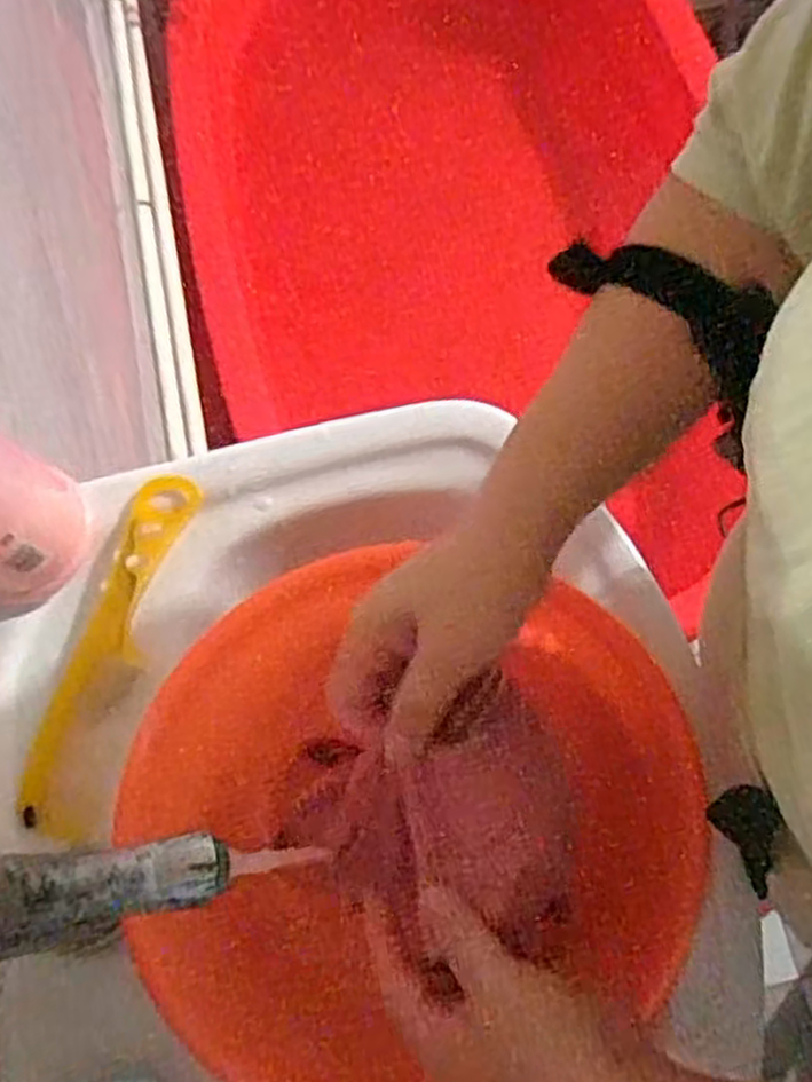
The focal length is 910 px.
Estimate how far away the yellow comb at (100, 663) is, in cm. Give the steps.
Edge pixels: (176, 474), (26, 830)
Actual span ≈ 22.1 cm
Apparent span = sqrt((176 - 26)^2 + (830 - 474)^2) = 386 px
Distance from the camera = focal length * actual span / apparent span = 910 * 22.1 / 386 = 52.1 cm
